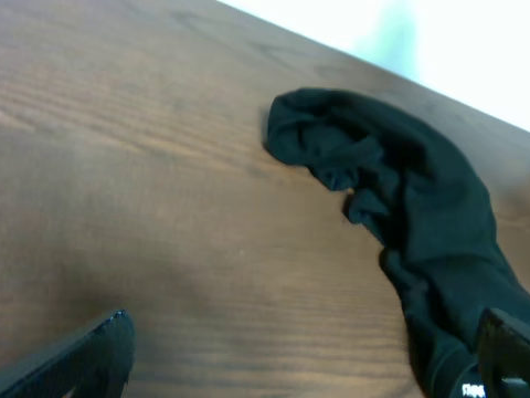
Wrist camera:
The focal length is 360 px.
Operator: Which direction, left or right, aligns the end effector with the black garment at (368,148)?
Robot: Right
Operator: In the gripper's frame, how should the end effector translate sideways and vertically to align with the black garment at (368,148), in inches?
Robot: Right 2.7 in / down 1.6 in
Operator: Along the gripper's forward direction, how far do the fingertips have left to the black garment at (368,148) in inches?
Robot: 10.7 in
